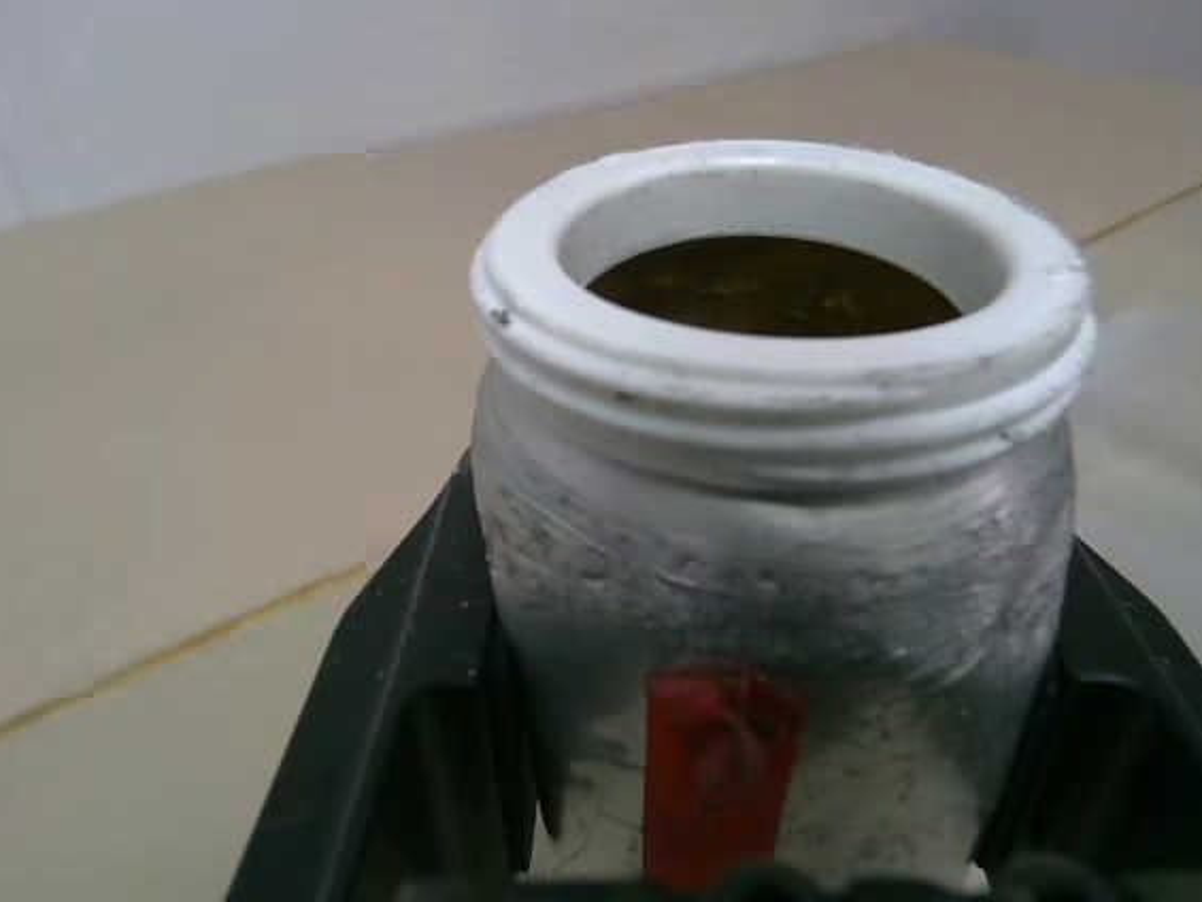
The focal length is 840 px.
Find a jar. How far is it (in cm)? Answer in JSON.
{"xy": [835, 513], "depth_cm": 5.2}
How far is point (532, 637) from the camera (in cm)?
6.1
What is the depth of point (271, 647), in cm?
19.8
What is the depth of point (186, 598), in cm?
21.2
